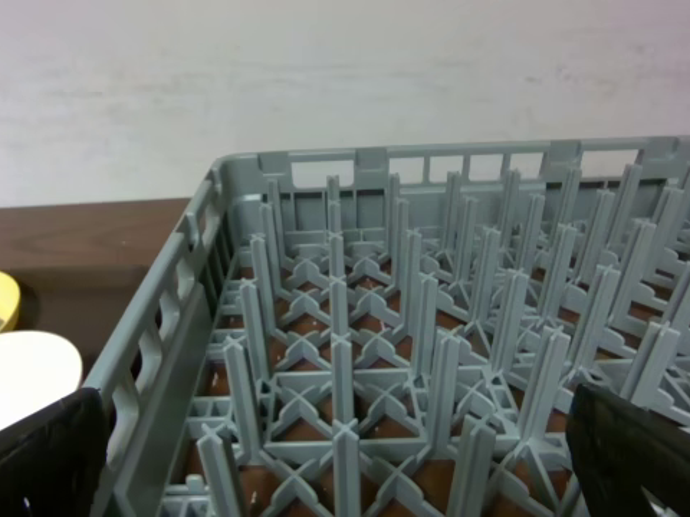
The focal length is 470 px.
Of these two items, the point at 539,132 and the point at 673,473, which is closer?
the point at 673,473

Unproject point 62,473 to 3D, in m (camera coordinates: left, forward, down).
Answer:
(0.050, 0.080, 0.038)

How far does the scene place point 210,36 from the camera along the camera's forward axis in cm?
50.8

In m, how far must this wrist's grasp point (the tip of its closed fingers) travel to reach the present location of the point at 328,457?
0.183

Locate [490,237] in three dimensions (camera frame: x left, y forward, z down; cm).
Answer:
(-10.0, 32.6, -1.4)

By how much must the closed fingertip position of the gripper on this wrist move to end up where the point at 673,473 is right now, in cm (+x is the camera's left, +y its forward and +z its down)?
(-5.1, -2.6, -0.3)

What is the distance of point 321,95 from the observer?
55.0 centimetres

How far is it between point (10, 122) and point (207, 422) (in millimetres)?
482

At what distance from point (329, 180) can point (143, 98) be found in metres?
0.260

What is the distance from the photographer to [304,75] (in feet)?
1.763

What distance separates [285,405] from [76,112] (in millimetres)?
451

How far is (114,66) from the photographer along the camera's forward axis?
51.5 centimetres

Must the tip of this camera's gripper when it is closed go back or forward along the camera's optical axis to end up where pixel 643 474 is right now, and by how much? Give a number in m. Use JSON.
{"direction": "back", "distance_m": 0.019}

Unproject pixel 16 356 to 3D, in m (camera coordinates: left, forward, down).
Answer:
(0.215, 0.295, 0.065)

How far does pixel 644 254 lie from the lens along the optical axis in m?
0.341

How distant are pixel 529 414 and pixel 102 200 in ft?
1.833

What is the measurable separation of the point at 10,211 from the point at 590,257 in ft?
2.180

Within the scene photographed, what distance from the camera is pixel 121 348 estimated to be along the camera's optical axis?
0.705ft

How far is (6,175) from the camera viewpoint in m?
0.568

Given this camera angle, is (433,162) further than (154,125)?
No

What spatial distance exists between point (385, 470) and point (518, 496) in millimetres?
69

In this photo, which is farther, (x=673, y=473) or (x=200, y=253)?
(x=200, y=253)

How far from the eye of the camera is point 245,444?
260mm

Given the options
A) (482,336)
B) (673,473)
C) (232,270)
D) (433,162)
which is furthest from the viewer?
(433,162)

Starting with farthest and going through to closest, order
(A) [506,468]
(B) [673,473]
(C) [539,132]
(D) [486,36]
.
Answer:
(C) [539,132]
(D) [486,36]
(A) [506,468]
(B) [673,473]

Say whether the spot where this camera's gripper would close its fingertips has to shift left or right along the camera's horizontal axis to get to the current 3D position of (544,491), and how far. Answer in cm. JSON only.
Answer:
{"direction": "right", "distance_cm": 10.8}

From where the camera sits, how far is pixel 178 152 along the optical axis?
57.0cm
